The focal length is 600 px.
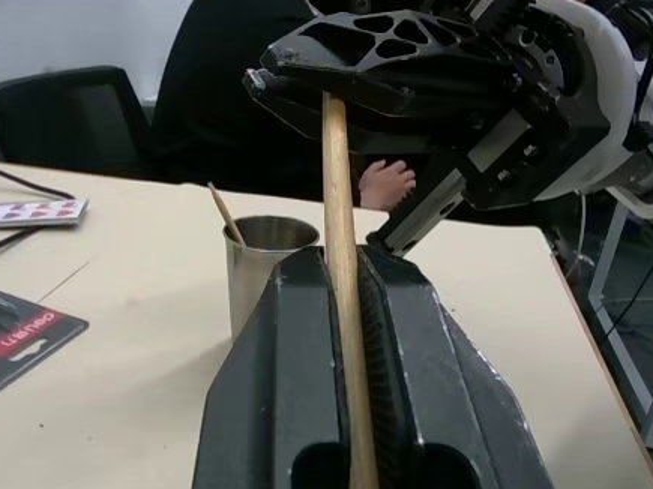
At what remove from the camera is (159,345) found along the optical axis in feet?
1.316

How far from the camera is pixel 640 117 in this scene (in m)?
0.226

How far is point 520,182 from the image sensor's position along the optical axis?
0.170 metres

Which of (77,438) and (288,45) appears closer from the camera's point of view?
(288,45)

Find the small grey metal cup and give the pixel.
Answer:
(267, 261)

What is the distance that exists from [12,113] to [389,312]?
0.896 meters

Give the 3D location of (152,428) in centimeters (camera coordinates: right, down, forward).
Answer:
(-9.7, 10.2, 32.6)

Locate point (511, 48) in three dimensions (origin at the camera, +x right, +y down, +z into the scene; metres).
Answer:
(0.052, -0.055, 0.167)

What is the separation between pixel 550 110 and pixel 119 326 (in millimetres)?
346

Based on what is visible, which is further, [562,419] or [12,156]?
[12,156]

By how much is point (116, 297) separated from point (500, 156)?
365 millimetres

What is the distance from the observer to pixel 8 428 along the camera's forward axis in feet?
1.028

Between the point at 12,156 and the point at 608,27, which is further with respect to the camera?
the point at 12,156

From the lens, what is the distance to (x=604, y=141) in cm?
17.7

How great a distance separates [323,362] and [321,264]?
22 millimetres

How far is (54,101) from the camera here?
0.880m

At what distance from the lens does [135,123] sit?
1.045 metres

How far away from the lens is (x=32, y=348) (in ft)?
1.244
